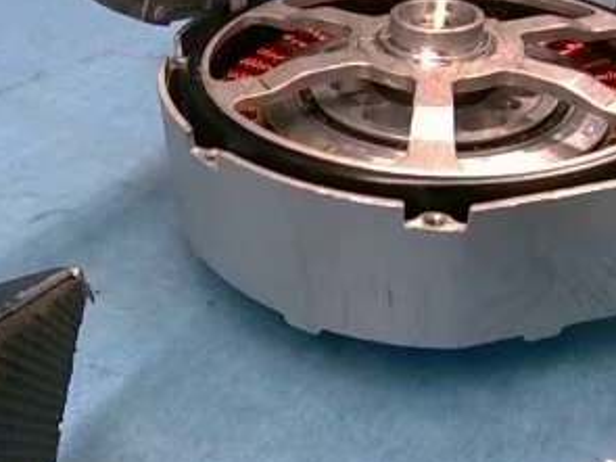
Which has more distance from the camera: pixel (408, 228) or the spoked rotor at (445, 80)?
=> The spoked rotor at (445, 80)
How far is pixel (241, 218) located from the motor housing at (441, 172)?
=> 0.029 meters
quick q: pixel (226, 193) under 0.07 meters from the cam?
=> No
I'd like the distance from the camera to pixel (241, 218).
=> 0.119 meters
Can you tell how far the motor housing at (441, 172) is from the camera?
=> 0.111 meters
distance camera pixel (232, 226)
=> 0.121 meters
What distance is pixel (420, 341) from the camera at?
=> 0.117 meters
